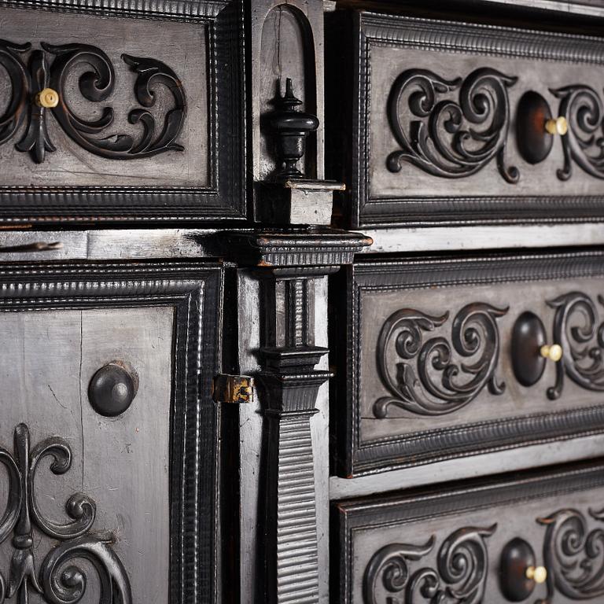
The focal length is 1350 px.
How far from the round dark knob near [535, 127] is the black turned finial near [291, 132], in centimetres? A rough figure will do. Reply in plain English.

The real-world distance between the black turned finial near [291, 132] and the round dark knob near [535, 127] is approximately 20 centimetres.

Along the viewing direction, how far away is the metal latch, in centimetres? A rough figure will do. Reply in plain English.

Along the camera's viewing axis, the metal latch is 86 centimetres out.

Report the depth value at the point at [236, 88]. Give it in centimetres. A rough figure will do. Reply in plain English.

From where the picture was taken, the point at [236, 88] is about 85 centimetres away.

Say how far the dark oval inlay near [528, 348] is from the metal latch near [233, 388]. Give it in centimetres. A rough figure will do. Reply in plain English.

A string stretched from the dark oval inlay near [528, 348] to the metal latch near [233, 388] would measure 24 centimetres.

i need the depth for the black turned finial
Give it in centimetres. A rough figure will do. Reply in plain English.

From the lens, the black turned finial is about 85 centimetres away.

